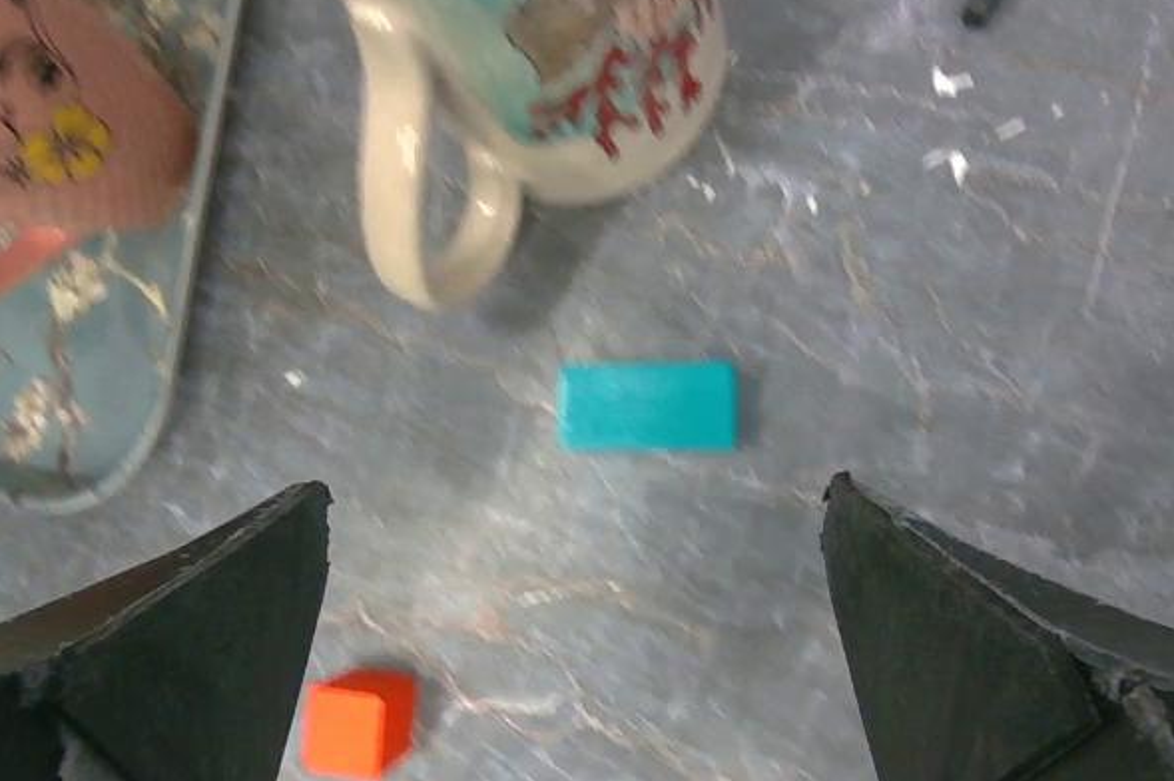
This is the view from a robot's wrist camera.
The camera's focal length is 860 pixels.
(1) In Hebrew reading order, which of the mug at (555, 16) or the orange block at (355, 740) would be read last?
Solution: the orange block
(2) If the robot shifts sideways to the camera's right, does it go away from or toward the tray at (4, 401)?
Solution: away from
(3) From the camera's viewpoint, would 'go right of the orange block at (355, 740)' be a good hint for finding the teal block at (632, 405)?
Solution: yes
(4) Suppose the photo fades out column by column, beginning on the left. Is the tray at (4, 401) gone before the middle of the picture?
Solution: yes
